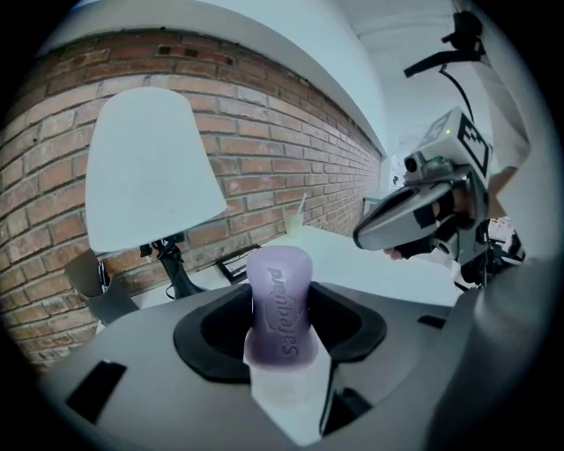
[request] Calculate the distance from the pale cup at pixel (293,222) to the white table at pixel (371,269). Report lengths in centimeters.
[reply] 29.7 centimeters
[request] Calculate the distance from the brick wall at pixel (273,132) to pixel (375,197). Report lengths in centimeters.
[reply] 151.9 centimeters
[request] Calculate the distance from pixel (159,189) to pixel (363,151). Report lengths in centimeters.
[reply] 166.7 centimeters
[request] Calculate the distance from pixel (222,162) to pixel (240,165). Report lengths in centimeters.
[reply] 5.3 centimeters
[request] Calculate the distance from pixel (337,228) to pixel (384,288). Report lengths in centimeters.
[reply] 76.1 centimeters
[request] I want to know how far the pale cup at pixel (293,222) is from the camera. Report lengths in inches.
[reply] 19.3 inches
